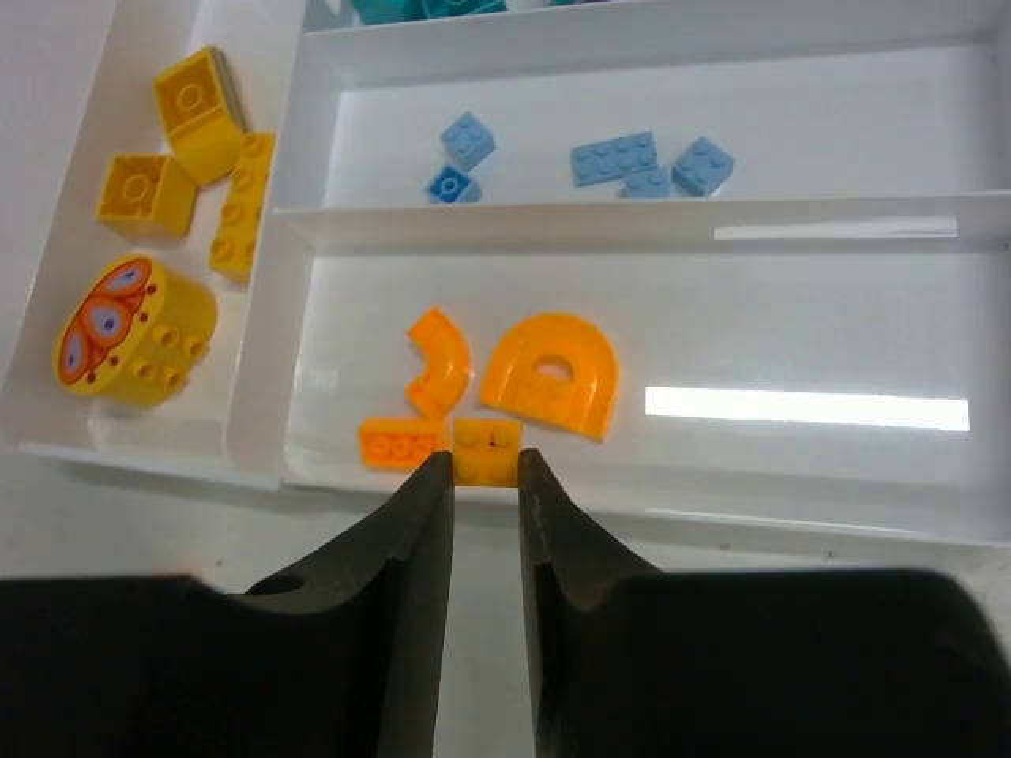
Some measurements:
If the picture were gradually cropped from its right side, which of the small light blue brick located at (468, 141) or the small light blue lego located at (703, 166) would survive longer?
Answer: The small light blue brick.
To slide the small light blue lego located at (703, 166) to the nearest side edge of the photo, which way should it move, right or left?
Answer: Right.
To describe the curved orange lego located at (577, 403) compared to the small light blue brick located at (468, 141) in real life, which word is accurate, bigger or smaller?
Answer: Bigger.
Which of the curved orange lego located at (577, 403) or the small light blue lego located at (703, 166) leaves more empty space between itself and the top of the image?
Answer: The curved orange lego.
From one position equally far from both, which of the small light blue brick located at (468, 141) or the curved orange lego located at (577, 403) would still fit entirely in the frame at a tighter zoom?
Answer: The small light blue brick.
